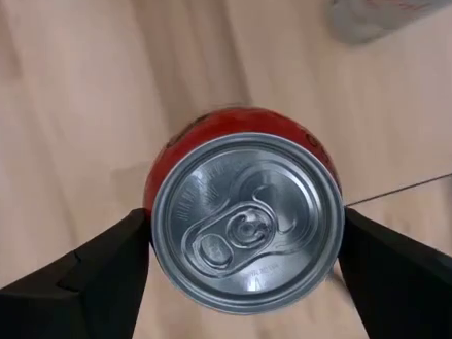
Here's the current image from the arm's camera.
- In the wrist-mounted camera's picture, how far above or below the tool's aim does the red can at pixel (243, 216) appear?
- Up by 0.8 centimeters
